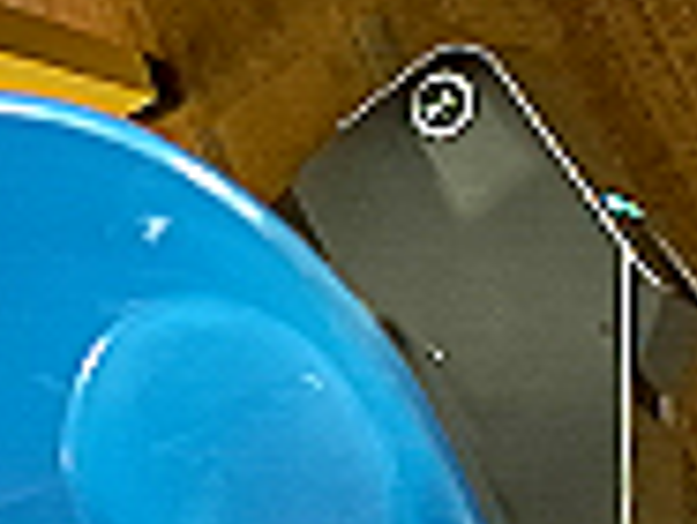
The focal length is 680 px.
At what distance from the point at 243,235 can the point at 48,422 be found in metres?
0.10

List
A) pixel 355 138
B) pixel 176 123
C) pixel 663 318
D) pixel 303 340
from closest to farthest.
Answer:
pixel 303 340, pixel 663 318, pixel 355 138, pixel 176 123

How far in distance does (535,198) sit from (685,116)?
332mm

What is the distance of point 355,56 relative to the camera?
0.95 meters

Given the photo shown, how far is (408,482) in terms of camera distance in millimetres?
122

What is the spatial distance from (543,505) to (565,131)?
0.31 metres

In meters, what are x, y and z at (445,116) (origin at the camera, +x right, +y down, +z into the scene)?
(0.083, -0.124, 0.586)

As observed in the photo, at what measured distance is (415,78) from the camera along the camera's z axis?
611 mm

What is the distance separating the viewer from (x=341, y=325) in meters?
0.10

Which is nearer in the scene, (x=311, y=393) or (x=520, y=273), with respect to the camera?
(x=311, y=393)

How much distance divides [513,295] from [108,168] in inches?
18.16

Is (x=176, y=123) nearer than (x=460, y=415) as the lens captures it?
No

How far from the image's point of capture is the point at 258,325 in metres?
0.17

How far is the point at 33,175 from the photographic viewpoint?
0.14 m

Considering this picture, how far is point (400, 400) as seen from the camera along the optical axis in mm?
101

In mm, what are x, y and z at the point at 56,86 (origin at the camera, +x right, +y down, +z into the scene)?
(-397, -240, 924)

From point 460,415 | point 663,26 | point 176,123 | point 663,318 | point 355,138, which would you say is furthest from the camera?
point 176,123

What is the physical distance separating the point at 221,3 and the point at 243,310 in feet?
3.27

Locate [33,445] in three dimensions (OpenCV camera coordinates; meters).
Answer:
(-0.088, 0.052, 0.186)

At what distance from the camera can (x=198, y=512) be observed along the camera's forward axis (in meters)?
0.17

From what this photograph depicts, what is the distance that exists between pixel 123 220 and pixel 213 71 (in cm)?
98.3

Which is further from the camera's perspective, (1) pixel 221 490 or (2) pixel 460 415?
(2) pixel 460 415

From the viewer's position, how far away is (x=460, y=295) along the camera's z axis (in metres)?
0.57
